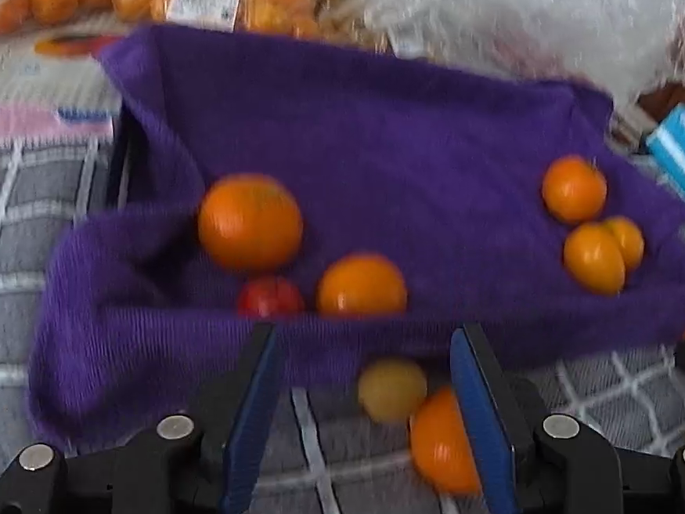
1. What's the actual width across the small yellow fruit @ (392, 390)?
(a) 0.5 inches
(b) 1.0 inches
b
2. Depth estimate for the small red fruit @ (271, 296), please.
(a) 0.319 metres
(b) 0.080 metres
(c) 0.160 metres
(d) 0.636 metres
c
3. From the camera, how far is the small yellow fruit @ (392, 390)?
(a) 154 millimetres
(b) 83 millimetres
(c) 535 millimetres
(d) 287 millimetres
a
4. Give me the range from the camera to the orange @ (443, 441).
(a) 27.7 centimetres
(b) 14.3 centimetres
b
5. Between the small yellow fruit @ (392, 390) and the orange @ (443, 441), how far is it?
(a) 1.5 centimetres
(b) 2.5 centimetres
b
